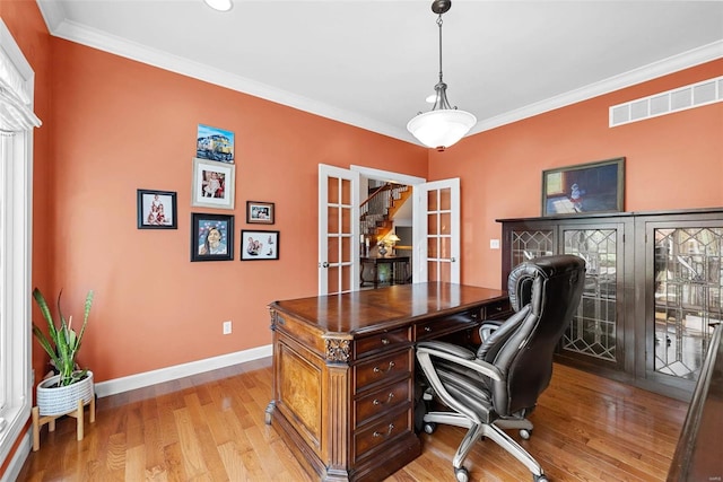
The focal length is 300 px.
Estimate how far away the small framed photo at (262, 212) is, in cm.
312.9
